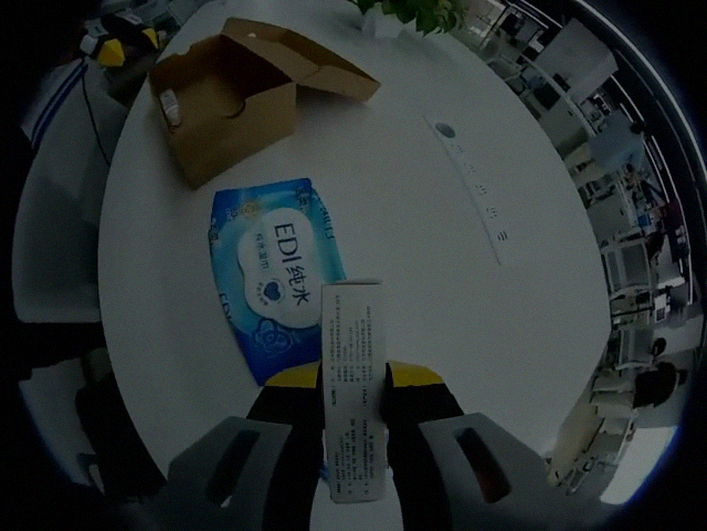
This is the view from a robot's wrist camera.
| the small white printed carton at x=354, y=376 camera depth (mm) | 90 |
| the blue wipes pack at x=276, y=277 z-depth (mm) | 189 |
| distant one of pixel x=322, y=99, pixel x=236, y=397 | pixel x=322, y=99 |
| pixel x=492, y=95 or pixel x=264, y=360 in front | pixel x=264, y=360 |
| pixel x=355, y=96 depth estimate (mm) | 280 |
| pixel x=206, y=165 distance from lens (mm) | 207 |
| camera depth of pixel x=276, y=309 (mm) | 183 |
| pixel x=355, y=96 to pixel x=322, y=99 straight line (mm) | 63 |
